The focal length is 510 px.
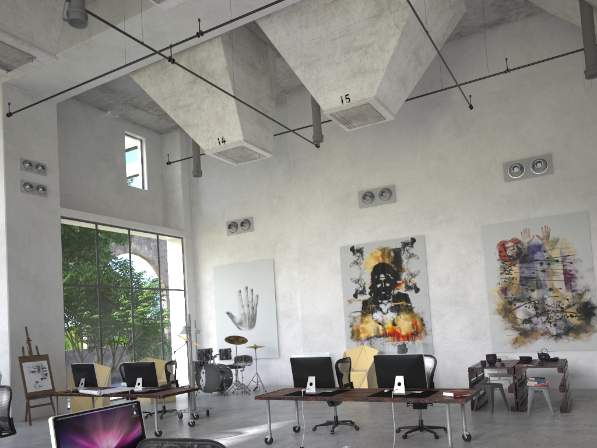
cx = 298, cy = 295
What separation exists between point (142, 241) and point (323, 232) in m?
32.8

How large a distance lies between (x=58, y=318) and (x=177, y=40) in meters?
7.07

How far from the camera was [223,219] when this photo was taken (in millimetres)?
16700

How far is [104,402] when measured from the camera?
12.6 metres

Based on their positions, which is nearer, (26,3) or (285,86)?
(26,3)

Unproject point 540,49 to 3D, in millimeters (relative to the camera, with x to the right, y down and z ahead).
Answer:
(5541, -5623, 11741)

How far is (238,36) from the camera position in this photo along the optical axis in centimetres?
1123

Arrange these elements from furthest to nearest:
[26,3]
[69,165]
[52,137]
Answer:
1. [69,165]
2. [52,137]
3. [26,3]

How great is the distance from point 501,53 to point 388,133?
3146mm

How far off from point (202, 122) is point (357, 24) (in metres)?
3.96

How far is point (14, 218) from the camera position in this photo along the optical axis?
11.9m

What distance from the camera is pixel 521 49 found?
11.9 m

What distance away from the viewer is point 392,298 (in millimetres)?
13334

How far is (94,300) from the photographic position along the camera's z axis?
3089 centimetres

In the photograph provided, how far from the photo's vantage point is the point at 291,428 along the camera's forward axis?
8.82 metres

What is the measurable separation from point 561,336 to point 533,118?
5021mm

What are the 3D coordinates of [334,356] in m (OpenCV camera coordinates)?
(0.99, 1.68, 14.13)

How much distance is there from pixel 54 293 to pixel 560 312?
39.1 ft

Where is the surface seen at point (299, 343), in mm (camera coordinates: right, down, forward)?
(26, 1425, 15199)

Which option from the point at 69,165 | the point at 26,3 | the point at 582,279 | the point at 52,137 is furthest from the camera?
the point at 69,165

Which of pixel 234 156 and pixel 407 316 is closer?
pixel 234 156

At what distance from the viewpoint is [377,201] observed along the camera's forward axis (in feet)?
44.5

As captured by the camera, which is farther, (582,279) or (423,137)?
(423,137)
